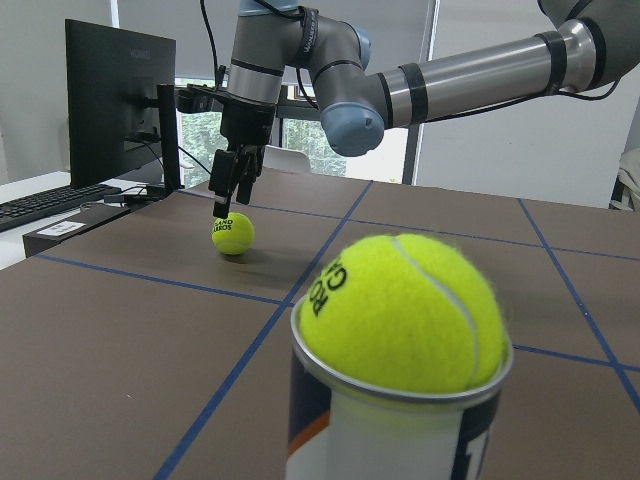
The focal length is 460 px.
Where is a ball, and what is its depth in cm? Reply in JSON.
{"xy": [401, 314], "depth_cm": 13.4}
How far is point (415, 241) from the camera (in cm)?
15.3
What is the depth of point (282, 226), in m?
0.90
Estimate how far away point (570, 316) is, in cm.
63.6
